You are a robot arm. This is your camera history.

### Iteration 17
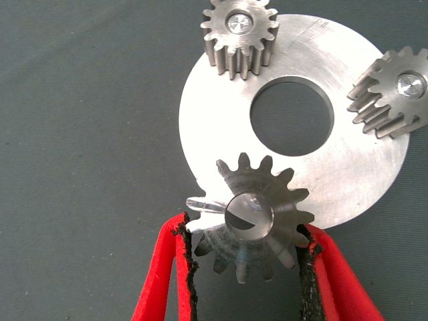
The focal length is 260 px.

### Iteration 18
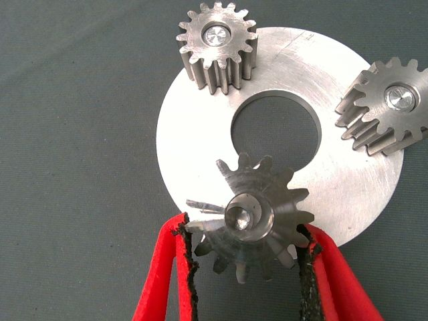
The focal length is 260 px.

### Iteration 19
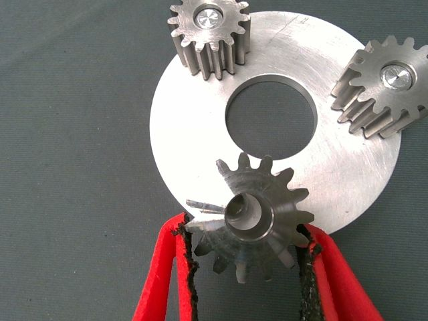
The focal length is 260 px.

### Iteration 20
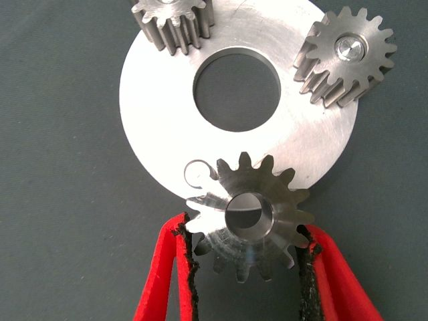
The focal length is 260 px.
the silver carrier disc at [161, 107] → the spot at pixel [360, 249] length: 14.1 cm
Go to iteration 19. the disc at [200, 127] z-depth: 14.5 cm
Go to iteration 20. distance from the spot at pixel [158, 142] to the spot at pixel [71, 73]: 7.2 cm
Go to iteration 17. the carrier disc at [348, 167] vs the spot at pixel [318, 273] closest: the spot at pixel [318, 273]
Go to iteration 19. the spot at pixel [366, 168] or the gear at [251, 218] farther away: the spot at pixel [366, 168]
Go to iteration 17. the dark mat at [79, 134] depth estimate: 16.6 cm
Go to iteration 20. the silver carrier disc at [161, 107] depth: 15.0 cm
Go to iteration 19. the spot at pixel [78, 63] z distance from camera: 16.5 cm
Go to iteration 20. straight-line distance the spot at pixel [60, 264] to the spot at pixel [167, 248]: 10.3 cm
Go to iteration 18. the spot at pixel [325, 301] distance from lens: 6.6 cm
